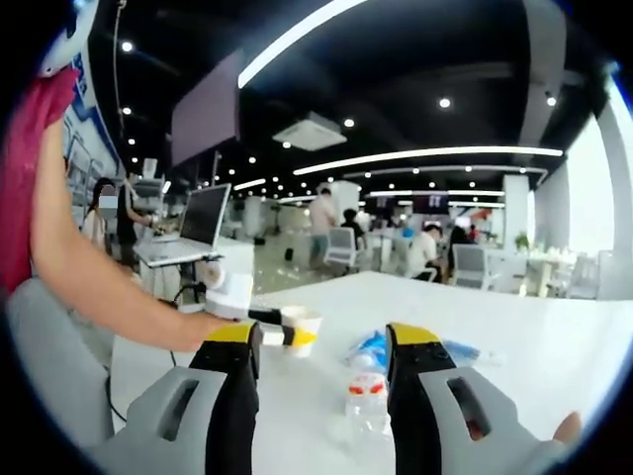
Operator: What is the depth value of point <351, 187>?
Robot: 523 cm
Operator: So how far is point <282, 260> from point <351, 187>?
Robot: 252 cm
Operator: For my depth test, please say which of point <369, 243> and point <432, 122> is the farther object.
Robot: Point <369, 243>
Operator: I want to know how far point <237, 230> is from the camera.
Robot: 511 cm
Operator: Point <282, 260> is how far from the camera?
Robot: 500 cm
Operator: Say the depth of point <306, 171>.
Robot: 520 cm
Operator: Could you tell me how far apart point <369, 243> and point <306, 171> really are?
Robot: 260 cm
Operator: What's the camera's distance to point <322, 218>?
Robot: 357 cm
